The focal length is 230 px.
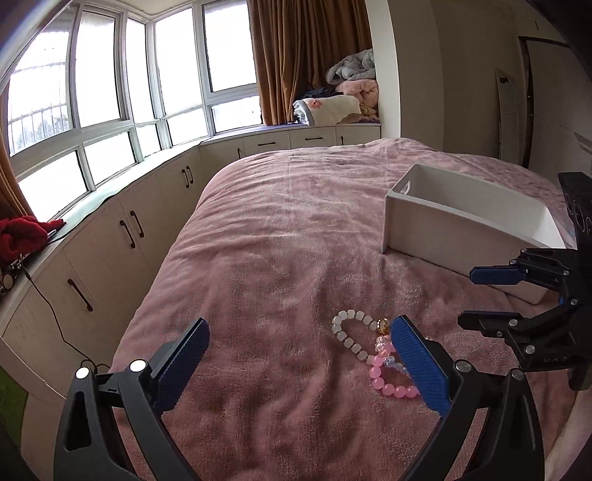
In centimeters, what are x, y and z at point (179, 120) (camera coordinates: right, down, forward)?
(-126.0, -143.3, 184.8)

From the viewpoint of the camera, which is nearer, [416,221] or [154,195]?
[416,221]

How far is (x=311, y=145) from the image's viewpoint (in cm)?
158.9

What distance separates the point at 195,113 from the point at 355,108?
1.592 m

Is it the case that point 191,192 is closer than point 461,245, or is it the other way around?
point 461,245

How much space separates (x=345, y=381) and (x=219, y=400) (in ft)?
0.394

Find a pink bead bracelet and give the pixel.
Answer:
[387, 387]

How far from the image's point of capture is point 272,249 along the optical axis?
34.2cm

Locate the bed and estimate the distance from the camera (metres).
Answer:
[296,221], 0.405 metres

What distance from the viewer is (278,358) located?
210 mm

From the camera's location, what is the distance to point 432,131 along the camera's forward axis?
1.228 metres

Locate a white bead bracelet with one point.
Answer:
(350,334)

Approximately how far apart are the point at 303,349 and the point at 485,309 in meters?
0.239

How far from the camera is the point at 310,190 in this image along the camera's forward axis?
508 millimetres

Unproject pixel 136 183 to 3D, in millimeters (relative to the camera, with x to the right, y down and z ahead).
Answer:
(-716, -320, 783)

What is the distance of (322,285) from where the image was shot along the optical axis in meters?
0.280

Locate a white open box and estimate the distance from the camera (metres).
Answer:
[461,225], 0.231 metres

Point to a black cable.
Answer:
(51,306)

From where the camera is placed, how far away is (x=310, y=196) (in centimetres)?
48.8

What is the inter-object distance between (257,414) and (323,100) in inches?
70.79

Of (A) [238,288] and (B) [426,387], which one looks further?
(A) [238,288]

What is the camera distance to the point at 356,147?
77.4 cm
